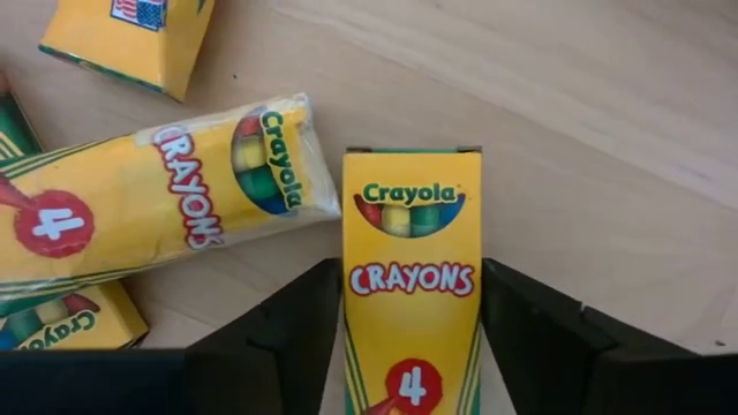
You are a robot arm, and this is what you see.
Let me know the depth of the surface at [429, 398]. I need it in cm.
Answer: Along the camera's viewing axis, the surface at [429, 398] is 9.5 cm out.
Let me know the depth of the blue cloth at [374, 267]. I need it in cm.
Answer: This photo doesn't show any blue cloth.
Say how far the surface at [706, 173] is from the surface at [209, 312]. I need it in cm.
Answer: The real-world distance between the surface at [706, 173] and the surface at [209, 312] is approximately 13.7 cm.
